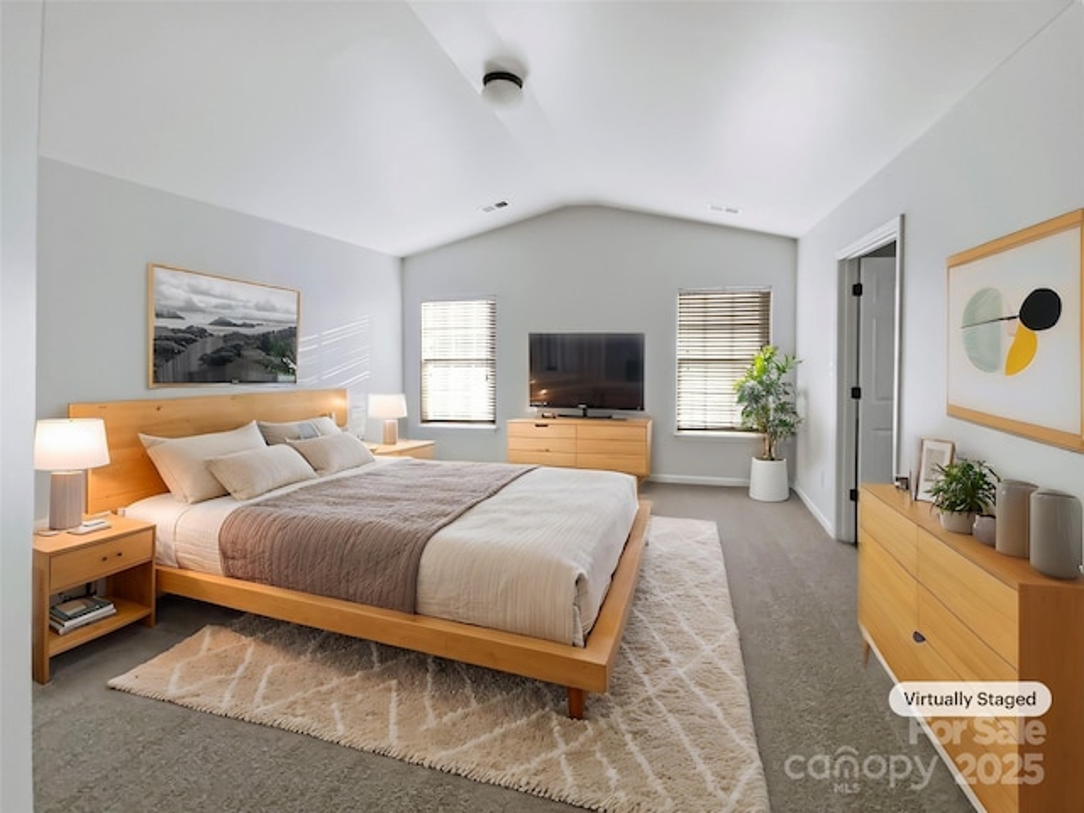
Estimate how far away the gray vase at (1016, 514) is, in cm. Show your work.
Edge pixels: (1018, 480), (1009, 556)
Real size: about 23.5 cm
Apparent size = sqrt((1018 - 1009)^2 + (556 - 480)^2) = 77 px
Focal length: about 550 px
Depth = focal length * real size / apparent size = 550 * 23.5 / 77 = 167.9 cm
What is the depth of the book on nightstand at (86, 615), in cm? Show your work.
Edge pixels: (50, 627), (112, 602)
Real size: about 31.9 cm
Apparent size = sqrt((112 - 50)^2 + (627 - 602)^2) = 67 px
Depth = focal length * real size / apparent size = 550 * 31.9 / 67 = 261.9 cm
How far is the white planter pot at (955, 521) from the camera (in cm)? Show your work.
Edge pixels: (939, 519), (975, 521)
Real size: about 12.6 cm
Apparent size = sqrt((975 - 939)^2 + (521 - 519)^2) = 36 px
Depth = focal length * real size / apparent size = 550 * 12.6 / 36 = 192.5 cm
